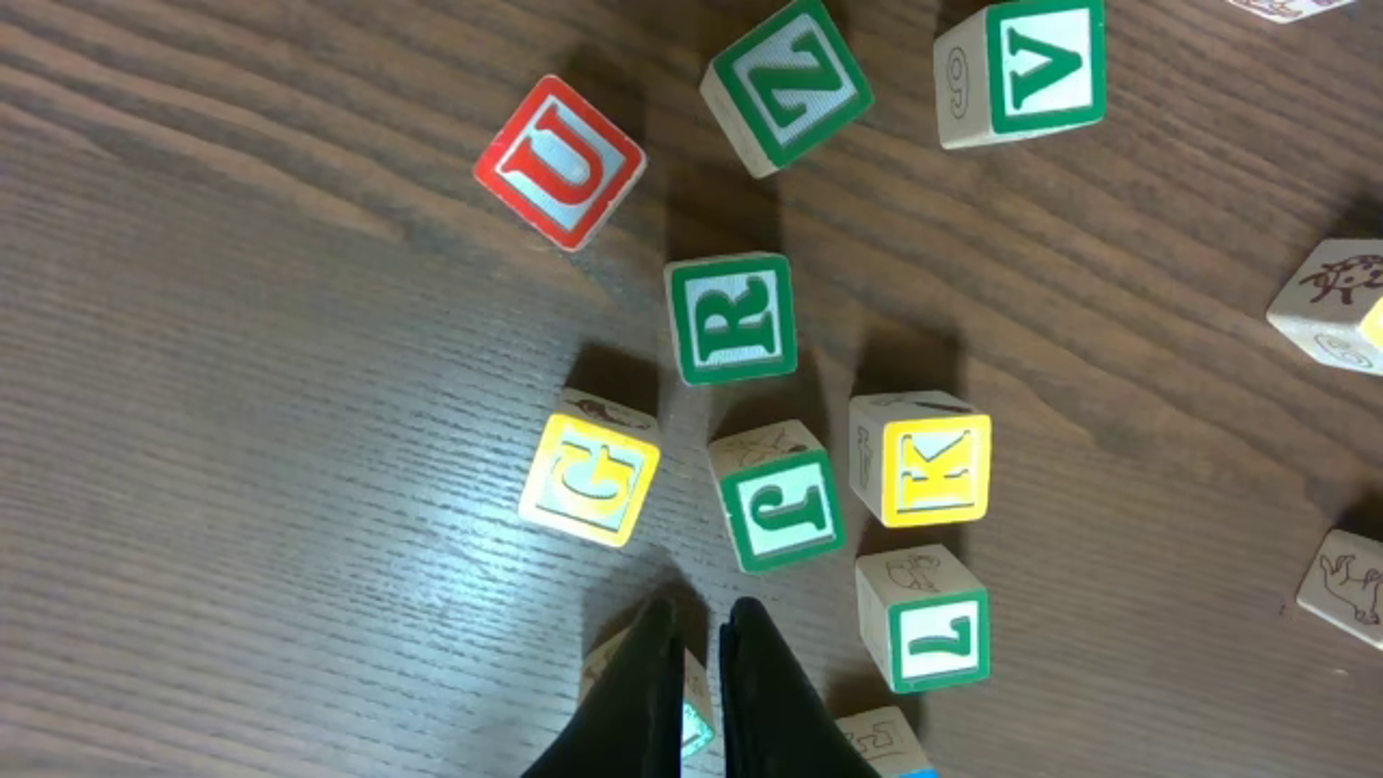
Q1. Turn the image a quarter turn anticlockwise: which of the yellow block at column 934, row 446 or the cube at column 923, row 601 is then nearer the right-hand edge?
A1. The cube

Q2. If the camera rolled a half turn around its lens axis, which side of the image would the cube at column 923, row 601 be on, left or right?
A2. Left

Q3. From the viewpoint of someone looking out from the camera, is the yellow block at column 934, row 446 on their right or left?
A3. Right

